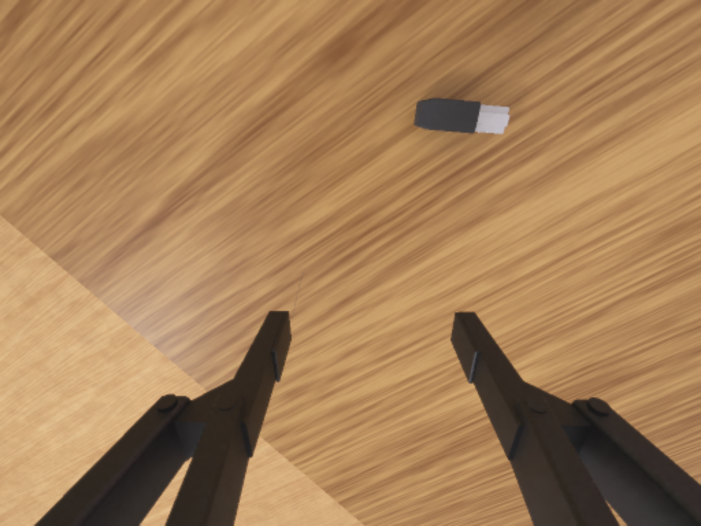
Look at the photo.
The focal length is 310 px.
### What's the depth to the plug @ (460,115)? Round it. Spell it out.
Fifteen centimetres.

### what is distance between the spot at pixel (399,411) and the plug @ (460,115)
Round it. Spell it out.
Twenty-one centimetres.

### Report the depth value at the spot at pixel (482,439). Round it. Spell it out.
Twenty-six centimetres.

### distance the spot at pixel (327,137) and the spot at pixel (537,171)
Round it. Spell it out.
Eleven centimetres.

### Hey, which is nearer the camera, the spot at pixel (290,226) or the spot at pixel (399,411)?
The spot at pixel (290,226).

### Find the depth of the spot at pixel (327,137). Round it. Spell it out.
Sixteen centimetres.

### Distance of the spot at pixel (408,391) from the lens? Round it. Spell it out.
Twenty-three centimetres.

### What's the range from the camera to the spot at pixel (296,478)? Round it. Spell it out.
One hundred thirty-three centimetres.

